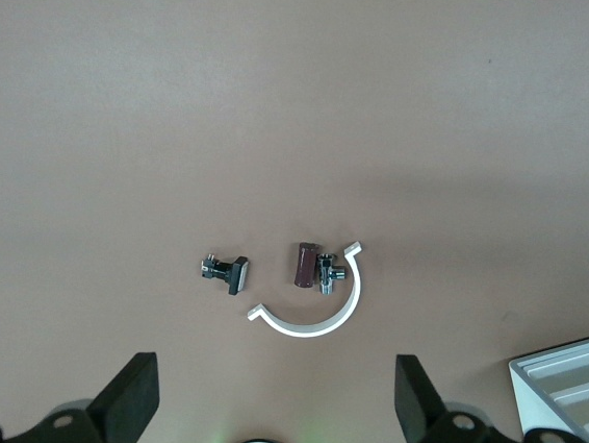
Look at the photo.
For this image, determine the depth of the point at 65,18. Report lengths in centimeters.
About 52.2 centimeters.
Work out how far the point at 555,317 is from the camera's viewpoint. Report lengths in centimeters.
Approximately 62.9 centimeters.
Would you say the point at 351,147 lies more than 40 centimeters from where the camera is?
yes
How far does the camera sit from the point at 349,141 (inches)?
Looks like 22.1 inches.
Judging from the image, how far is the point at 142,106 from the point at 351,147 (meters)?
0.291 meters or so.
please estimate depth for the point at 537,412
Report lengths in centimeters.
About 57.5 centimeters from the camera.
